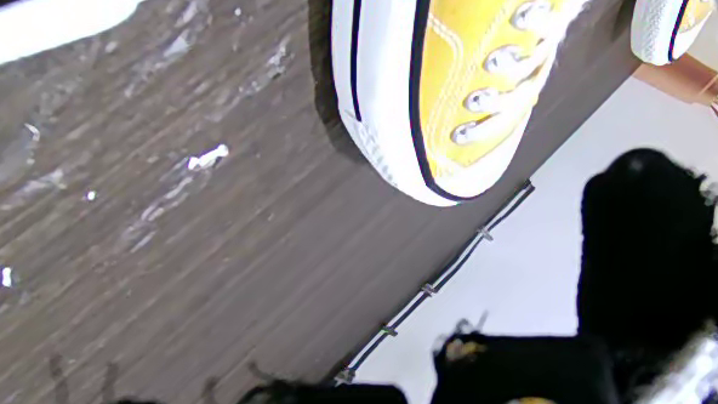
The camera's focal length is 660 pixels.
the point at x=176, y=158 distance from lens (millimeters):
209
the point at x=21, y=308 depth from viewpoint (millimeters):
195
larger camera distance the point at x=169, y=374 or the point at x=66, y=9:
point at x=169, y=374
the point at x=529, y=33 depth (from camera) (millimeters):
217
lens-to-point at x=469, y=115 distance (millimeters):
247
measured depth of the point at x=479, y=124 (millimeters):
253
